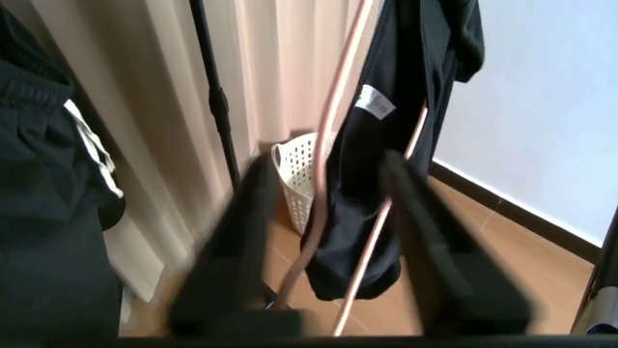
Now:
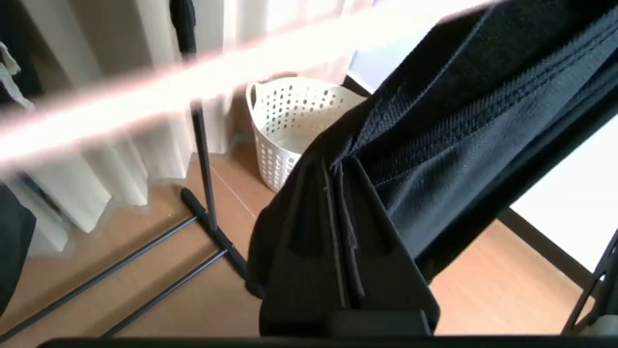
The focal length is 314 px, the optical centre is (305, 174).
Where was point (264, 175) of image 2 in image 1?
[297, 225]
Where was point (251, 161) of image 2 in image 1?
[284, 216]
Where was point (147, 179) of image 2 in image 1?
[193, 245]
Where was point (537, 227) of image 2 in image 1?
[580, 235]
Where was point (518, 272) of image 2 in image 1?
[572, 285]
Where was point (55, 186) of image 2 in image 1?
[121, 261]
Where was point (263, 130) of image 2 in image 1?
[290, 184]
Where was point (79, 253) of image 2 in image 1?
[141, 323]
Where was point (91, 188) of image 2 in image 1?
[148, 259]
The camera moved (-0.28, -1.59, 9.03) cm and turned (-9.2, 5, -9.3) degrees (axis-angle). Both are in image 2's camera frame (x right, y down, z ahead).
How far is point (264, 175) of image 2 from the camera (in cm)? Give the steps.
Same point in image 1: (297, 225)
Lens distortion: small
With the camera's turn undone = (297, 225) rotated by (9.2, -5, 9.3) degrees = (266, 170)
Disparity in y = 170 - 175 = -5 px, too small to triangulate
Depth by eye: about 117.8 cm
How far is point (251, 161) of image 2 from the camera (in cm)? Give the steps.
Same point in image 1: (284, 216)
Lens distortion: small
With the camera's turn undone = (284, 216) rotated by (9.2, -5, 9.3) degrees = (254, 160)
Disparity in x = 254 - 251 = 3 px, too small to triangulate
Depth by eye: about 129.4 cm
